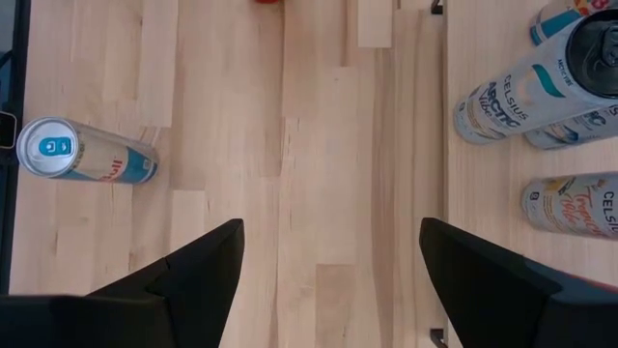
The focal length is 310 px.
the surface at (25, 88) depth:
15.6 inches.
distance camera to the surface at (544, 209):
11.6 inches.
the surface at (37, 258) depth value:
15.1 inches.
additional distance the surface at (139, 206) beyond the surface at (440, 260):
11.5 inches.
